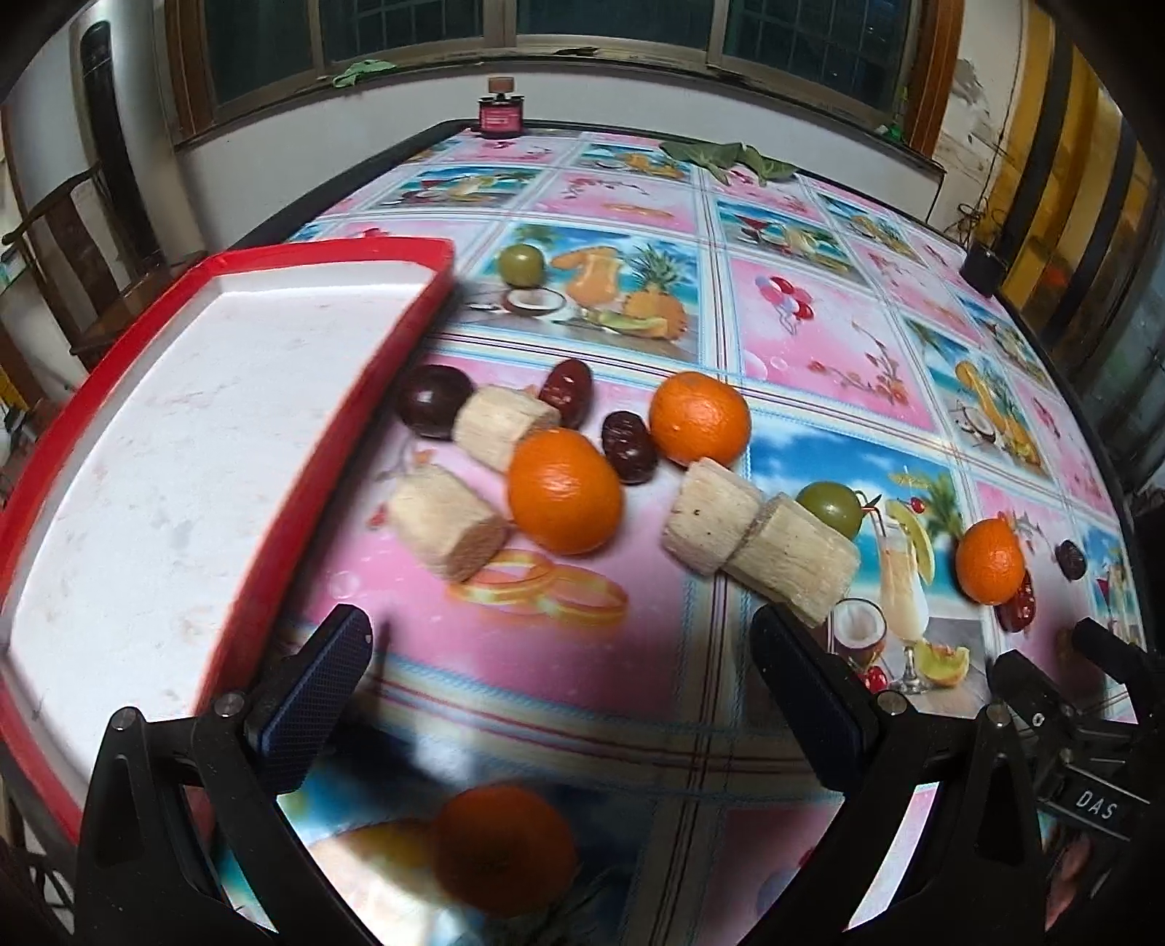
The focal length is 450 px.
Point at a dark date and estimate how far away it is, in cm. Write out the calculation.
Location: (630, 446)
Edge pixels: (611, 412), (646, 483)
Size in the image = √((646 - 611)² + (483 - 412)²) = 79 px
Actual size ≈ 2.7 cm
Depth = focal length × actual size / size in the image = 450 × 2.7 / 79 = 15.4 cm
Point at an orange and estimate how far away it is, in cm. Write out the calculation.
Location: (565, 490)
Edge pixels: (518, 444), (607, 545)
Size in the image = √((607 - 518)² + (545 - 444)²) = 135 px
Actual size ≈ 3.9 cm
Depth = focal length × actual size / size in the image = 450 × 3.9 / 135 = 13.0 cm
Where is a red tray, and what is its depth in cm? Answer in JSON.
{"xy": [306, 503], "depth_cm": 11.9}
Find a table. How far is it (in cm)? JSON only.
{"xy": [816, 321], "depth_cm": 22.8}
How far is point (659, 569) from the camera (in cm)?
13.7
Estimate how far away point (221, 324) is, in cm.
21.0
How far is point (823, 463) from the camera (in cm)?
16.5
